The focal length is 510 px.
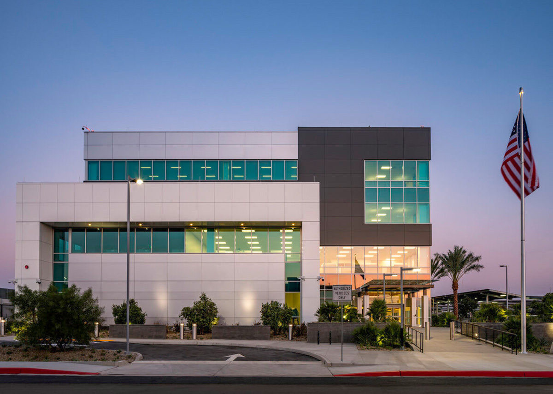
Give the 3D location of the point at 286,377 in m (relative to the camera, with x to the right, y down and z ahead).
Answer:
(0.37, 6.52, 18.52)

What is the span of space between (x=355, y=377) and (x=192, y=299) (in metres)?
22.5

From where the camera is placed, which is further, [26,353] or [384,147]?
[384,147]

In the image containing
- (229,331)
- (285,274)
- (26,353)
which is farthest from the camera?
(285,274)

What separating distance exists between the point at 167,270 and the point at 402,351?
2055 centimetres

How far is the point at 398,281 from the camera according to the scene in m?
38.1

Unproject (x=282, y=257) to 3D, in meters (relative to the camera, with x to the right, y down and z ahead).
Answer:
(0.45, 4.66, 39.72)

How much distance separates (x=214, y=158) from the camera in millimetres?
43906

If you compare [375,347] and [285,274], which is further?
[285,274]

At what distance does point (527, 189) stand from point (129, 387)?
20072 mm

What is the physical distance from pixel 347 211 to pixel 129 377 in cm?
2887

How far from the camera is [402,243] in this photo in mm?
43875

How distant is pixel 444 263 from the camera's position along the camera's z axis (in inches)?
2362

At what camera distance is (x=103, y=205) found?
38500 millimetres

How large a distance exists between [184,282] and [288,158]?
45.3 feet

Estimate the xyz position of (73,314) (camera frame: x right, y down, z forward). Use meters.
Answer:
(-9.02, 5.21, 22.77)

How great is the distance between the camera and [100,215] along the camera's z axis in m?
38.4

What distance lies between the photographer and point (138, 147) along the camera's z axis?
144 ft

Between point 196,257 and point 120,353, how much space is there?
53.7 feet

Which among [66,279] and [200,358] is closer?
[200,358]

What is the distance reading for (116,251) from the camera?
3988 cm

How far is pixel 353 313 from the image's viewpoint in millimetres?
30266

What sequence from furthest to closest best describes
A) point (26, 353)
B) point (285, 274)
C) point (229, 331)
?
point (285, 274) > point (229, 331) > point (26, 353)
